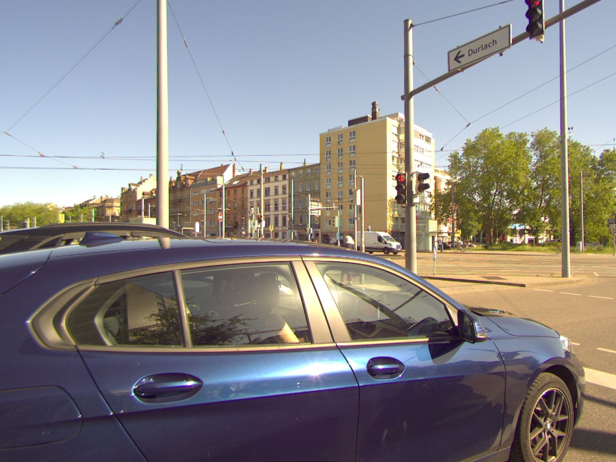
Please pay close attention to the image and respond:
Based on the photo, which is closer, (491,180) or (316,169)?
(491,180)

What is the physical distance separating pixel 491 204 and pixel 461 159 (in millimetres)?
11260

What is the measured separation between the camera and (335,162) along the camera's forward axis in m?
75.5

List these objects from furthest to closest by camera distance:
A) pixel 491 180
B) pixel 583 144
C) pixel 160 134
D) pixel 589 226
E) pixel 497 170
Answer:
pixel 583 144 > pixel 589 226 > pixel 491 180 > pixel 497 170 > pixel 160 134

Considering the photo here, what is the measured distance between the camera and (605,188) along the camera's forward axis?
203 feet

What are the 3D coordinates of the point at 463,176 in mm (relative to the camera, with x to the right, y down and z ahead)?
(27230, -9214, 66586)

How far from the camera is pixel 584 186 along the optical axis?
60.5m

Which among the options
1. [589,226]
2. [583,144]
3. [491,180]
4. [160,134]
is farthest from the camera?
[583,144]

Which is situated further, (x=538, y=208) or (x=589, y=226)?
(x=589, y=226)

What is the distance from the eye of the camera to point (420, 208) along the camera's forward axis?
75.6 m

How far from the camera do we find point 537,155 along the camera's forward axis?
210 ft

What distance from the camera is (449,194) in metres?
62.2

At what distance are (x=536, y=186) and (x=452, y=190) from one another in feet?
58.7

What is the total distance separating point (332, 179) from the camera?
7580 cm

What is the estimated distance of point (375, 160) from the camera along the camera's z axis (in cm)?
6931

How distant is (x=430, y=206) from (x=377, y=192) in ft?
33.1

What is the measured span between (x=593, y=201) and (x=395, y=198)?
73393mm

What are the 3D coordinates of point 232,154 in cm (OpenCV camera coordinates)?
(-386, -374, 1950)

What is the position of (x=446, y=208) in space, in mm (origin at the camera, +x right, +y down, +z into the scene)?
(23883, -3738, 65412)

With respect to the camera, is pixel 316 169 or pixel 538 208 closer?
pixel 538 208

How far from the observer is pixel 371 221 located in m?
69.7

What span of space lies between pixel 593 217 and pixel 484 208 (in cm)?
1743

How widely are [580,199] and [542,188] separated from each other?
11.5 m
